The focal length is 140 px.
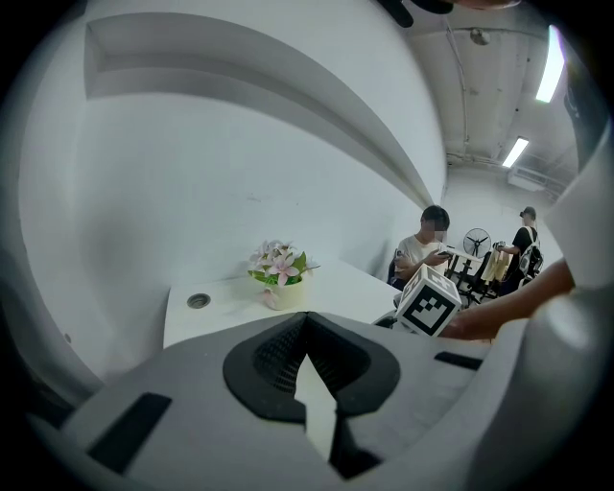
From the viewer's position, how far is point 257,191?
45.6 centimetres

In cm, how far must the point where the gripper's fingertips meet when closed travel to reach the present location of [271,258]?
27.7

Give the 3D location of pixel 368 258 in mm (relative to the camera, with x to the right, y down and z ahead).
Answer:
(520, 128, 1135)

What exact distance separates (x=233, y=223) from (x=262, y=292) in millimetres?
245

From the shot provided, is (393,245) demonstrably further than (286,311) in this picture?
Yes

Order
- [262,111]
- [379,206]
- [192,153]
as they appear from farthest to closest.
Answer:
1. [379,206]
2. [262,111]
3. [192,153]

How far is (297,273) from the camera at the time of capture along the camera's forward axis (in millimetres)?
334

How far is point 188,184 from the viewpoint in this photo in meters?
0.324

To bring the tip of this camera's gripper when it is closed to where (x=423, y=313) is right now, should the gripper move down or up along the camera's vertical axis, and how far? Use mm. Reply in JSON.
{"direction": "down", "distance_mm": 39}

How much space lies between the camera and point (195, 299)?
34.6 cm

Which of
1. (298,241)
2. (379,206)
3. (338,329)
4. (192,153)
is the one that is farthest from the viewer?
(379,206)

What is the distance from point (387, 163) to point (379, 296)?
3.089 feet

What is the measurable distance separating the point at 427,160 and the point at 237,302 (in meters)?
1.935

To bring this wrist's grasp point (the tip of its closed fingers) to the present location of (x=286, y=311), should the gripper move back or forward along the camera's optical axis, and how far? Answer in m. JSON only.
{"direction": "forward", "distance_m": 0.278}

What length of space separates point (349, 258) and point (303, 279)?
59.1 cm

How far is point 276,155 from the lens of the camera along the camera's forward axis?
0.451 metres

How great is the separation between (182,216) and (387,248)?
61.38 inches

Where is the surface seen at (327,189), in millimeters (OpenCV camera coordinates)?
(100, -247, 639)

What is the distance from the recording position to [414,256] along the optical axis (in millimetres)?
1043

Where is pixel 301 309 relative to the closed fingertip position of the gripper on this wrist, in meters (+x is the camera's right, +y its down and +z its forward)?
(-0.020, 0.142, 0.293)

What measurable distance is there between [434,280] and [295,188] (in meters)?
0.512

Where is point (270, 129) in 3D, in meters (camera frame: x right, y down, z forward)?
(-0.119, -0.378, 0.403)

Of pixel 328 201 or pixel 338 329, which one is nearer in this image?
pixel 338 329

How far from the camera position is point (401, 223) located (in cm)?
145.1

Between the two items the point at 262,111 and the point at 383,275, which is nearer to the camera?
the point at 262,111

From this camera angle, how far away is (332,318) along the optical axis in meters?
0.092

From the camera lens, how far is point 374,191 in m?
0.892
